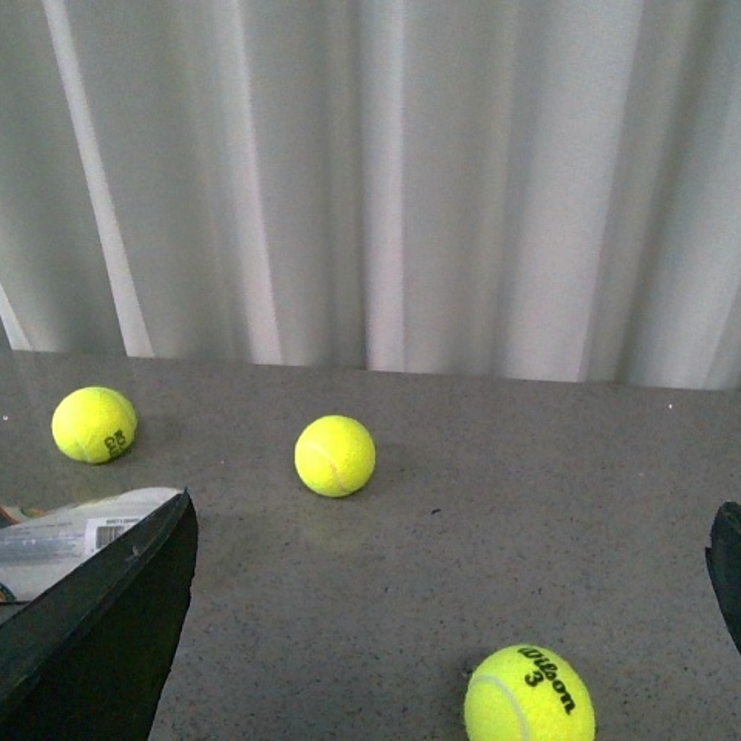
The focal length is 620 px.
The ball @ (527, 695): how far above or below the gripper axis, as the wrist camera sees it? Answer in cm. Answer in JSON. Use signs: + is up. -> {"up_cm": -22.1}
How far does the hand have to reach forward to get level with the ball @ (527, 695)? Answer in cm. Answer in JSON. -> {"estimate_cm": 11.0}
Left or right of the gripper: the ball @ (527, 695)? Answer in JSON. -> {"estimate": "right"}
